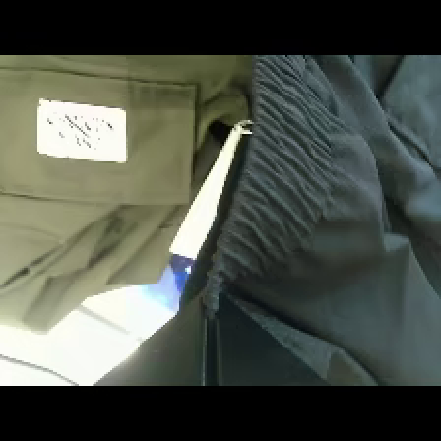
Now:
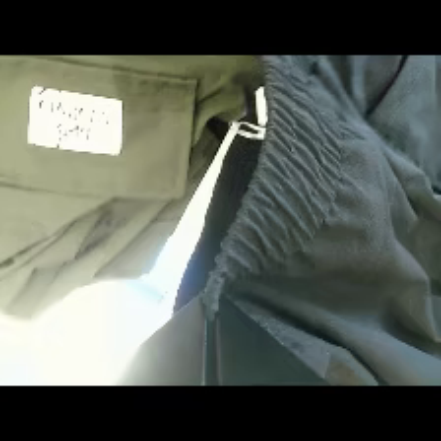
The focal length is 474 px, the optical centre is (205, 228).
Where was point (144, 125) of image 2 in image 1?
[148, 131]
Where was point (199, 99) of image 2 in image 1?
[200, 104]
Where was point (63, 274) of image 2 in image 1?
[77, 283]
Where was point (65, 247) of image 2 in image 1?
[77, 255]
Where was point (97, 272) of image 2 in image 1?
[109, 280]
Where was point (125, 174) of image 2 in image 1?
[131, 180]
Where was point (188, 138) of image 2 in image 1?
[190, 143]
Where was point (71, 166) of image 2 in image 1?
[80, 175]
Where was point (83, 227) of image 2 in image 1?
[94, 235]
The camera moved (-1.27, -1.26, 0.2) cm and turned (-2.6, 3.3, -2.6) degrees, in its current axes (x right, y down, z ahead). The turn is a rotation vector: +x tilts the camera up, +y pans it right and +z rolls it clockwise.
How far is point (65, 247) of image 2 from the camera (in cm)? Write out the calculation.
In image 1: (77, 255)
Lens distortion: small
Without the rotation = (77, 255) rotated by (2.6, -3.3, 2.6) degrees = (47, 227)
Disparity in y = 227 - 247 = -20 px
Pixels from centre = 227 - 228 = -1 px
Depth = (focal length · move down - pixels from centre · move ahead) / disparity = (474 · (-1.26) - (-1) · 0.2) / (-20) = (-597.24 - (-0.2)) / (-20) = -597.04 / (-20) = 29.9 cm
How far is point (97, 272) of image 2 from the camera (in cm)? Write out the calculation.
In image 1: (109, 280)
Lens distortion: small
Without the rotation = (109, 280) rotated by (2.6, -3.3, 2.6) degrees = (79, 254)
Disparity in x = 79 - 97 = -18 px
Pixels from centre = 79 - 205 = -126 px
Depth = (focal length · move right - pixels from centre · move ahead) / disparity = (474 · (-1.27) - (-126) · 0.2) / (-18) = (-601.98 - (-25.2)) / (-18) = -576.78 / (-18) = 32.0 cm
